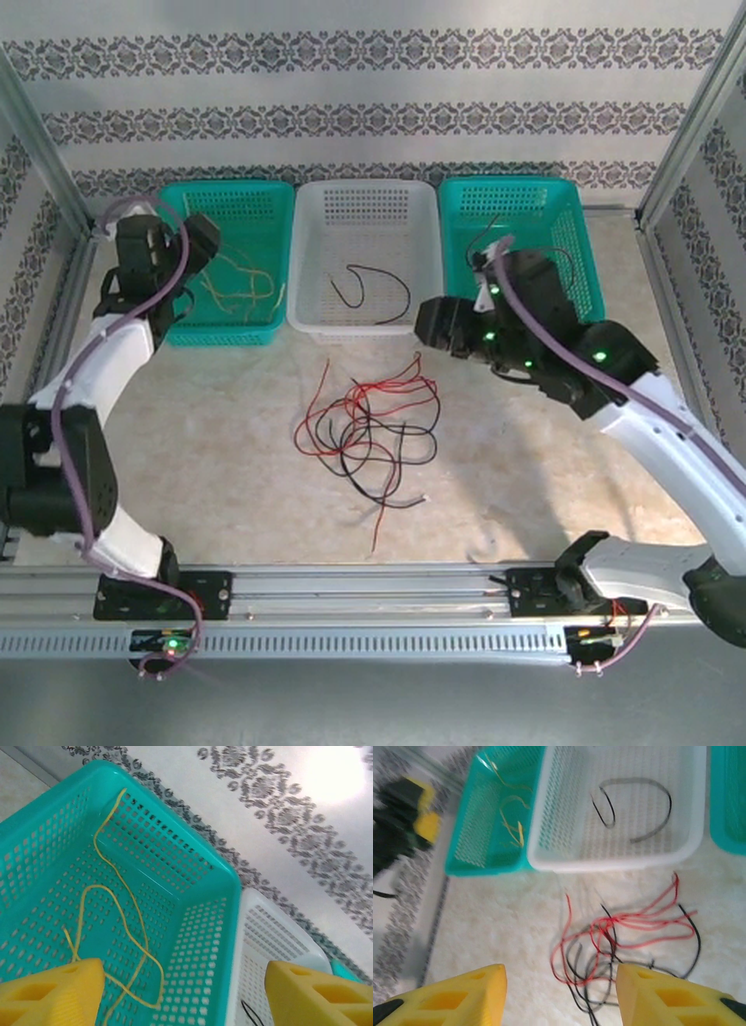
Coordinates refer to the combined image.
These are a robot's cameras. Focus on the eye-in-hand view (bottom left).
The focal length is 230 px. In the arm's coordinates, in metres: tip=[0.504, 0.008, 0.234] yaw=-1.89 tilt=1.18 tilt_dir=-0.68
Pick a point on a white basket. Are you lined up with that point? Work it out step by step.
White basket: pixel (262, 944)
Where the gripper would land if lowered straight down: (48, 1011)
Gap right in the picture ≈ 0.342 m
Gap up in the picture ≈ 0.138 m
Picture right, in the arm's axes = (cos(yaw), sin(yaw)) = (cos(-1.89), sin(-1.89)) = (-0.314, -0.949)
Picture up, in the arm's axes = (-sin(yaw), cos(yaw)) = (0.949, -0.314)
Move = gap right × picture right + gap up × picture up = 0.342 × (-0.314, -0.949) + 0.138 × (0.949, -0.314) = (0.024, -0.368) m
New position = tip + move = (0.504, 0.008) + (0.024, -0.368) = (0.528, -0.360) m
Length of the move = √(0.024² + (-0.368)²) = 0.369 m
Lined up (within 0.02 m)? 0.369 ≥ 0.02, so no
